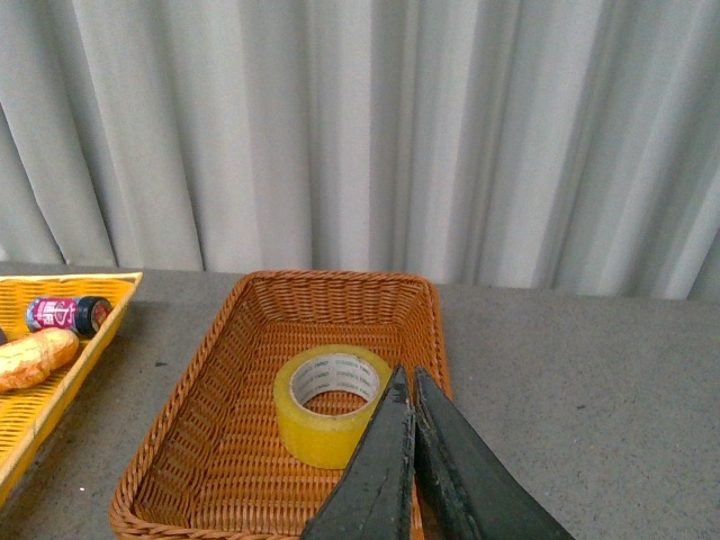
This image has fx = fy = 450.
Relative to the camera, point (653, 216) sits at a depth of 63.0 cm.
The distance between the camera and point (449, 46) comes out to 54.3 cm.
Point (579, 145) and point (449, 46) are 22.1 cm apart.
From the viewpoint of this photo, point (420, 174) is 64.0 cm away.
The straight-line distance between point (523, 357) and point (653, 216) is 29.7 cm.
